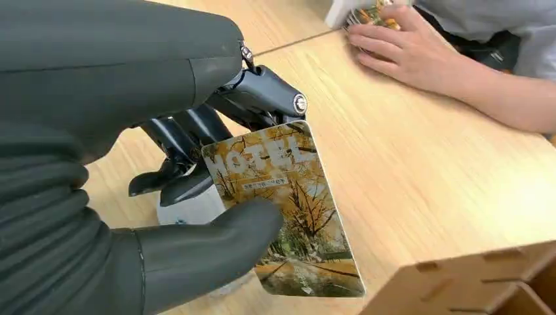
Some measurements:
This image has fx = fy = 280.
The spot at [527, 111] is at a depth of 36 cm.
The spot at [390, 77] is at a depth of 38 cm.
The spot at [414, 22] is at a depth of 36 cm.
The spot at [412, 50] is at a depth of 34 cm.
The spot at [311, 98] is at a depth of 33 cm.
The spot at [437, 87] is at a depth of 36 cm.
